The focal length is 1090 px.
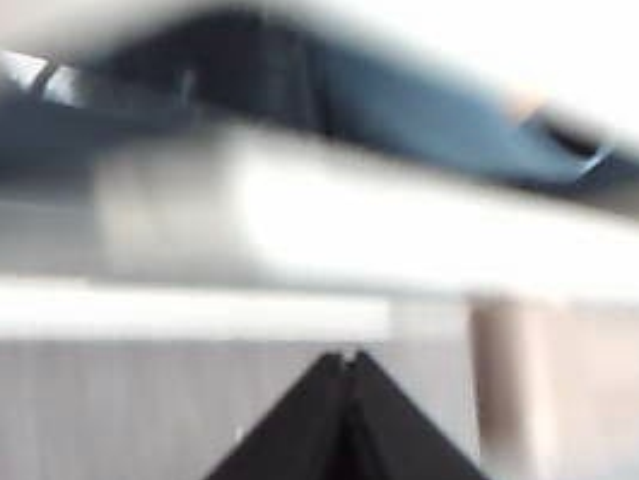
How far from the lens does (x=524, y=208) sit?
0.585ft

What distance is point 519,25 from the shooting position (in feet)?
0.466

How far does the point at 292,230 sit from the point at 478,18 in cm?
3.5

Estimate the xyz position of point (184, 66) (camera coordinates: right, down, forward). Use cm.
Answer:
(-1.7, -2.1, 13.3)

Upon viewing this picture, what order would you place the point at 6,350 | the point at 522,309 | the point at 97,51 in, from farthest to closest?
the point at 6,350 → the point at 522,309 → the point at 97,51

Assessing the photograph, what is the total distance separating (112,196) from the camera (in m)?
0.144

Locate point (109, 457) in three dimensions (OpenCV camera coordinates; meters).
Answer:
(-0.065, 0.067, 0.345)

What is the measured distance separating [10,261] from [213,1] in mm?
116

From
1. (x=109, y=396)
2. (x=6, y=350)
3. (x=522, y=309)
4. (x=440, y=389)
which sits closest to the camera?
(x=522, y=309)

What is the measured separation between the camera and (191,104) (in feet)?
0.467

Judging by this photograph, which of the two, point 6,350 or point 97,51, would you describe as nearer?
point 97,51

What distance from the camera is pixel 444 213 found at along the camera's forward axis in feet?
0.524

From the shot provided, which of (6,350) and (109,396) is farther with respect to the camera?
(109,396)

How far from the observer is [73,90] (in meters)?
0.133

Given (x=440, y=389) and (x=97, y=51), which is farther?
(x=440, y=389)

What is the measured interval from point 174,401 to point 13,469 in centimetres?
6.9

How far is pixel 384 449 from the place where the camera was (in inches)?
4.11

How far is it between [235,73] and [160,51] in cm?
1.2

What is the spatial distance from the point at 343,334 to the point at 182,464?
0.113m

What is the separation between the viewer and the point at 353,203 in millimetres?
143

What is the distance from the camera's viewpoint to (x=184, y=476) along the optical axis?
37.0 centimetres

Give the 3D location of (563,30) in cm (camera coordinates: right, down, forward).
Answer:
(3.5, -3.0, 15.4)

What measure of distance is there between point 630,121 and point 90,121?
83mm
